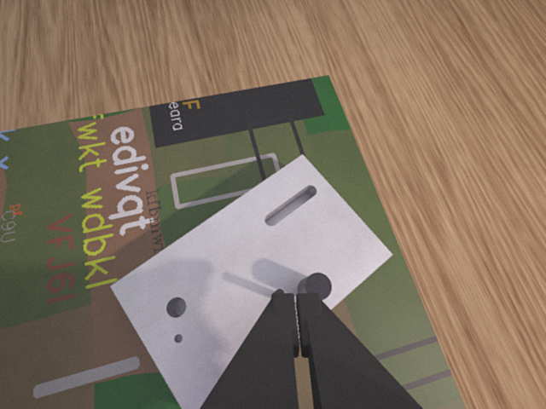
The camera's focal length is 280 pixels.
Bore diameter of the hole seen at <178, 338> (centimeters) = 0.4 cm
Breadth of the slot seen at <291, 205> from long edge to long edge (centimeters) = 0.8 cm
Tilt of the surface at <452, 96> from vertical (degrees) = 90°
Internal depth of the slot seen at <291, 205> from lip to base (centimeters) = 1.6 cm
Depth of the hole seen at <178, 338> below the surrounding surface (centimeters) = 0.6 cm
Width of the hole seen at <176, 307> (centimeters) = 1.1 cm
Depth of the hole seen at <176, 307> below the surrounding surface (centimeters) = 1.7 cm
